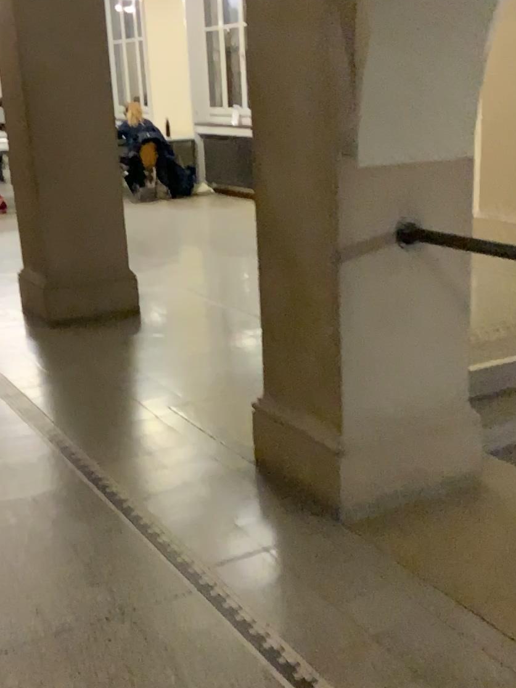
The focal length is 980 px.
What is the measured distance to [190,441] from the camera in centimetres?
401

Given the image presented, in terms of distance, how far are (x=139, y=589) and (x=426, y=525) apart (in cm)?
96

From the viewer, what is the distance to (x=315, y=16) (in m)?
2.91

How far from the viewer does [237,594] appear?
9.16 ft

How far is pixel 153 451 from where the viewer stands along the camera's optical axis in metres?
3.92

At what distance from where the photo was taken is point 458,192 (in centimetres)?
324

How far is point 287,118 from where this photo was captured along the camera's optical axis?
10.3 ft

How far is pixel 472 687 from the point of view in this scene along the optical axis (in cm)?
230

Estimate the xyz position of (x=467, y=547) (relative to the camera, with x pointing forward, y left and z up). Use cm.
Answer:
(300, -65, -63)

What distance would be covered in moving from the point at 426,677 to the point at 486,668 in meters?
0.16

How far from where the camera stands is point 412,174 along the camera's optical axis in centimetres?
309

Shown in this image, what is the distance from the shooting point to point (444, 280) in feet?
10.7

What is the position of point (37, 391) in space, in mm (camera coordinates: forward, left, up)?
(4690, 1040, -225)

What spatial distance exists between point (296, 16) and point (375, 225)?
2.21 ft

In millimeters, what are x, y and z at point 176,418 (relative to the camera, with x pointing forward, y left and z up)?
(4283, 354, -327)
